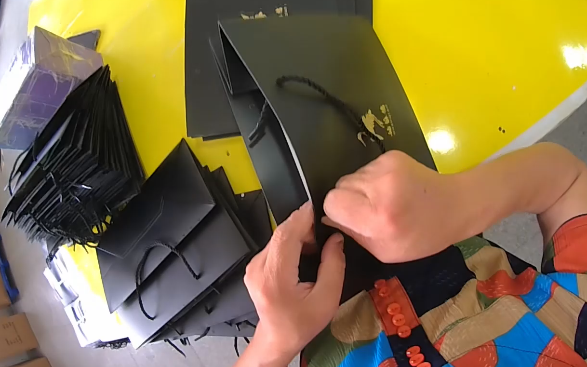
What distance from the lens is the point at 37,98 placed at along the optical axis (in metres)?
0.371

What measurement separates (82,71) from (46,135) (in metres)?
0.184

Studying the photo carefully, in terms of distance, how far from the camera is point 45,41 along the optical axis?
33.1 cm

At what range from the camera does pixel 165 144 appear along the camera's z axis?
0.450 m

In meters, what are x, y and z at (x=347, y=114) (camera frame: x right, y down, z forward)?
(0.048, -0.062, 0.258)

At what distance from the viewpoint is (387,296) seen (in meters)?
0.265

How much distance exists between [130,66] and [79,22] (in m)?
0.312

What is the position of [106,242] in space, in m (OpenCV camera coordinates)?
(-0.346, 0.115, 0.465)

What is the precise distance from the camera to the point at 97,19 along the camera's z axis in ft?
1.642

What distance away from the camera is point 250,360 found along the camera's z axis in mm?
260

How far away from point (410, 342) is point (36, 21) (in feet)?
4.241

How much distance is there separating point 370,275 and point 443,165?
0.171m

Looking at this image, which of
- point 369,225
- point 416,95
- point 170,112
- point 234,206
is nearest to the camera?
point 369,225

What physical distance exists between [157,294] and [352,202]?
335mm

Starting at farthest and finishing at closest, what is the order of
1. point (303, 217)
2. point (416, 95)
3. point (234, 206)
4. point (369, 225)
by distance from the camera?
point (234, 206), point (416, 95), point (303, 217), point (369, 225)

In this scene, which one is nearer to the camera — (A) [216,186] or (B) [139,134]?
(A) [216,186]

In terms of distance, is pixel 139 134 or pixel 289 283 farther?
pixel 139 134

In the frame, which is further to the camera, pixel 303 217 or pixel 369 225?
pixel 303 217

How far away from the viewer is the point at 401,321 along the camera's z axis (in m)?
0.235

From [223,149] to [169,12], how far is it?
0.281m

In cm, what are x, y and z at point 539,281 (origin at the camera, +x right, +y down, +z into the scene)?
(21.5, 9.0, 18.0)

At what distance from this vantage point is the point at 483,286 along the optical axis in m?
0.222

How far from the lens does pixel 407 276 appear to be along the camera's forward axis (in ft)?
0.896
